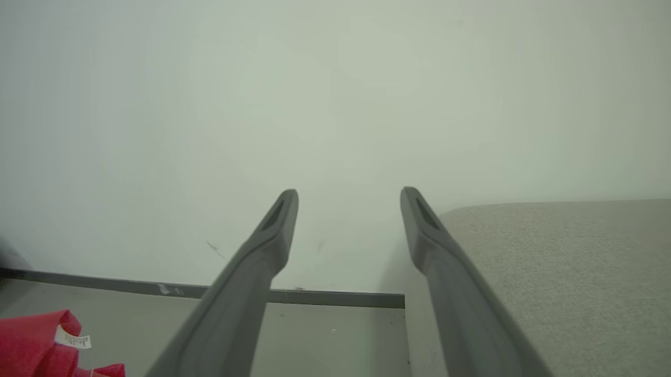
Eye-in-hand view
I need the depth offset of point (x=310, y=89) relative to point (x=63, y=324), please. 18.2 cm farther.
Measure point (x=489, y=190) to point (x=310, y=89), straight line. approx 33.3 cm
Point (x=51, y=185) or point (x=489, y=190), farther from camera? Point (x=51, y=185).
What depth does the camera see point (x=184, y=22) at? Maybe 37.3 cm.
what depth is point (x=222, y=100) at 42.2 cm, roughly.
